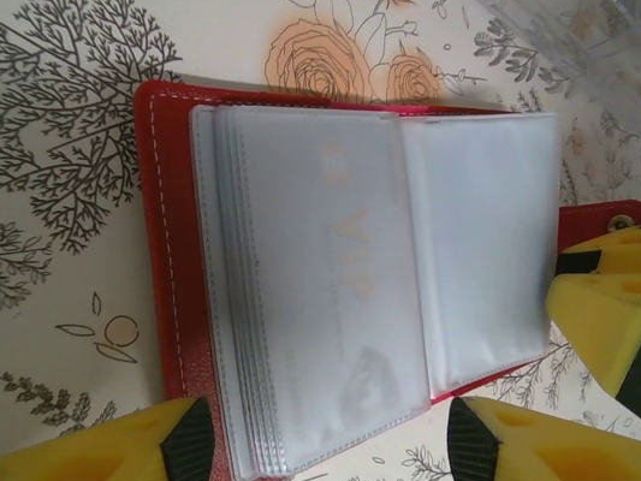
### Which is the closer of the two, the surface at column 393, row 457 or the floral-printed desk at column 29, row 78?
The floral-printed desk at column 29, row 78.

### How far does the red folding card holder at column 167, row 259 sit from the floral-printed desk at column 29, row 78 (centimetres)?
About 4.8 cm, straight-line.

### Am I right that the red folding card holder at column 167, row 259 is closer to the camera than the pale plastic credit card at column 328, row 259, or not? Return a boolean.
true

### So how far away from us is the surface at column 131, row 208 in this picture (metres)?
I'd say 0.111 m.

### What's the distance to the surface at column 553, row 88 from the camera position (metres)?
Maybe 0.227 m.

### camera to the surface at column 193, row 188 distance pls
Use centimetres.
Depth: 11.1 cm.

